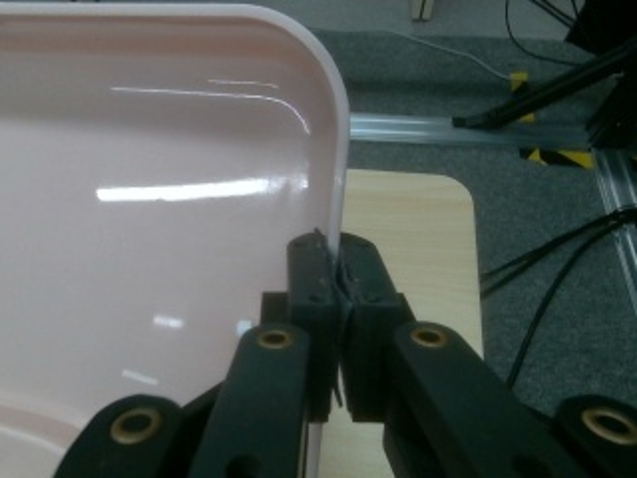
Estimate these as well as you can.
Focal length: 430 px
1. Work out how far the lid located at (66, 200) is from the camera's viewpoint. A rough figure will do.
17 centimeters or so.
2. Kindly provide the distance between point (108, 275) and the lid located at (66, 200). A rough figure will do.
Just about 4 centimeters.
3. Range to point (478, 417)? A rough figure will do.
Point (478, 417) sits about 5 centimeters away.
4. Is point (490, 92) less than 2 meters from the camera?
yes
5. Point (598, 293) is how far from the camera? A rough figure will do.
Point (598, 293) sits about 92 centimeters away.
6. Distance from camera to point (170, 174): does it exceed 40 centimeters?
no
